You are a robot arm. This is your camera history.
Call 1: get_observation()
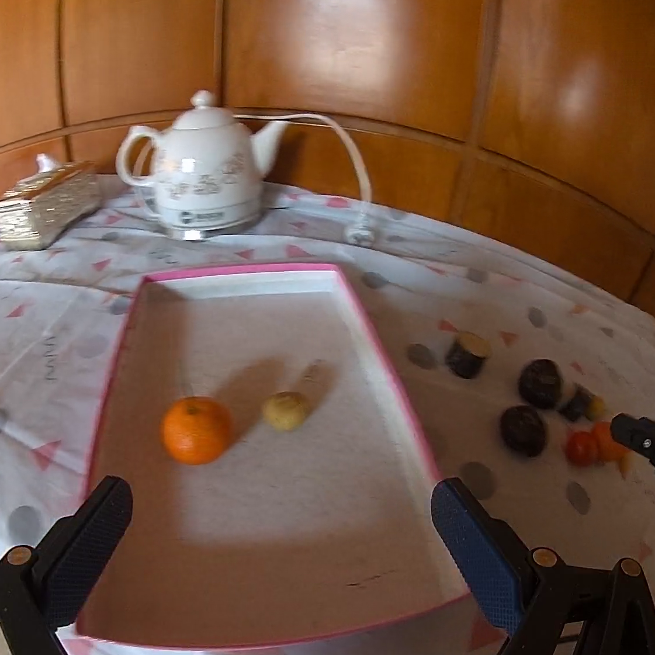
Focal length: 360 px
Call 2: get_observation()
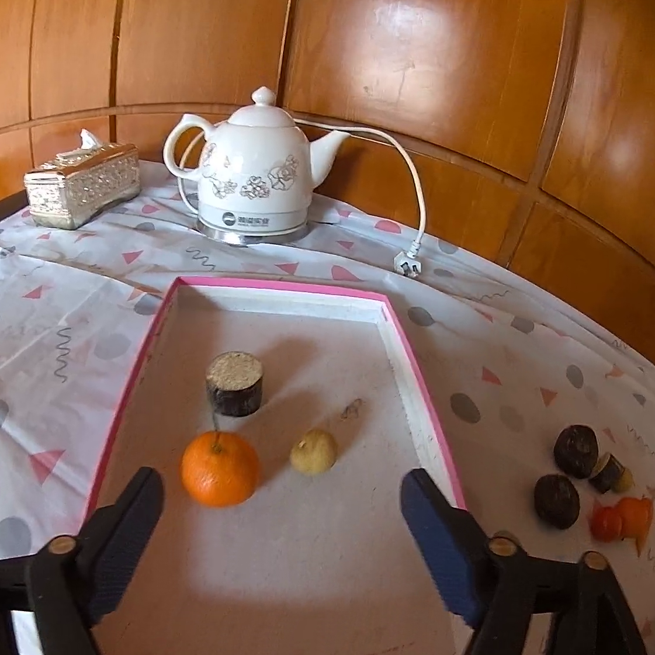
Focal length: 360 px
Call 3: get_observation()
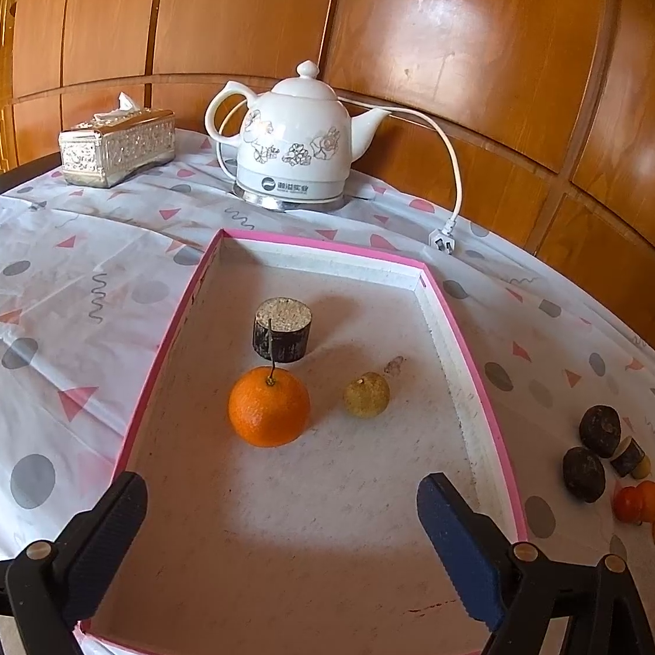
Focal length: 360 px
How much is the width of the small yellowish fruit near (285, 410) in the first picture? I'd say 2.8 cm.
